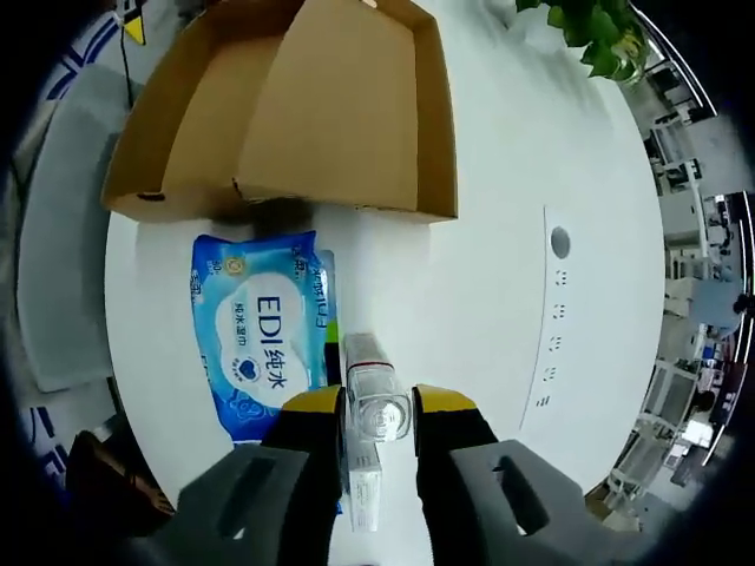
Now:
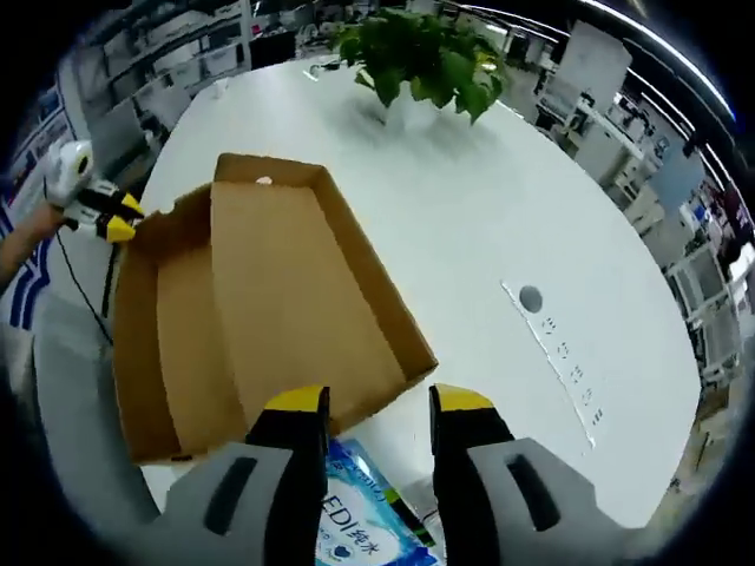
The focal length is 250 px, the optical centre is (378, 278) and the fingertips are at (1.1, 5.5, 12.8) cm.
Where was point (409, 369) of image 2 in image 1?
[425, 205]
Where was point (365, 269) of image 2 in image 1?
[431, 113]
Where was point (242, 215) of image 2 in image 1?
[332, 19]
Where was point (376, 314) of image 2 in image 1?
[421, 152]
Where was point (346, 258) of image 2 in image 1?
[417, 98]
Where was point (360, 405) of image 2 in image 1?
[357, 201]
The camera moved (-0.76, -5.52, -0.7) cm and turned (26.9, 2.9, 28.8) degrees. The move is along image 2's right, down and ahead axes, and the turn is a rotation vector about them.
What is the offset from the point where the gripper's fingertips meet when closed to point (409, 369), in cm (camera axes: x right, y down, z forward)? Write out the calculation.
Match in image 1: (425, 205)
Lens distortion: too large to triangulate
Depth by eye ≈ 22.1 cm
Right of the camera ≈ 2.9 cm
Down from the camera ≈ 8.5 cm
Offset = (right, down, depth) - fingertips = (2.9, 8.5, 22.1) - (1.1, 5.5, 12.8) = (1.8, 3.0, 9.3) cm
Between the fingers? no
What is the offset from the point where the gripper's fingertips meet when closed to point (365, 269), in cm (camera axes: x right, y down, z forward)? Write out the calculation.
Match in image 1: (431, 113)
Lens distortion: too large to triangulate
Depth by eye ≈ 26.2 cm
Right of the camera = (x - centre x) × depth / focal length = (365 - 378) × 26.2 / 250 = -1.4 cm
Down from the camera = (y - centre y) × depth / focal length = (269 - 278) × 26.2 / 250 = -0.9 cm
Offset = (right, down, depth) - fingertips = (-1.4, -0.9, 26.2) - (1.1, 5.5, 12.8) = (-2.5, -6.4, 13.4) cm
Between the fingers? no
